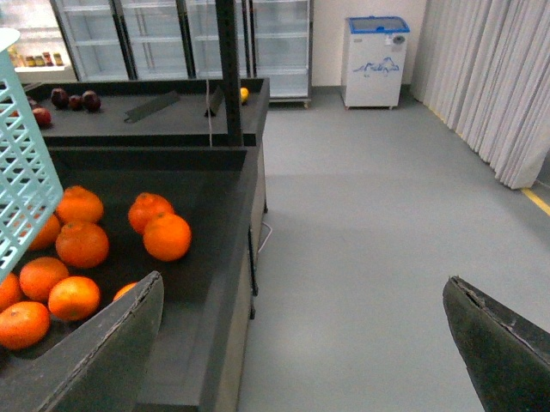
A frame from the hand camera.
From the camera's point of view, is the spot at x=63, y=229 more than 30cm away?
Yes
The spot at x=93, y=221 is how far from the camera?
75.5cm from the camera.
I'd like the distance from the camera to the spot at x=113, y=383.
I'd estimate 7.5cm.
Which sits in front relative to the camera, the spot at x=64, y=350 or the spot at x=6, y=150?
Looks like the spot at x=64, y=350.
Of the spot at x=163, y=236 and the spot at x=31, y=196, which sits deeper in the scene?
It would be the spot at x=163, y=236.
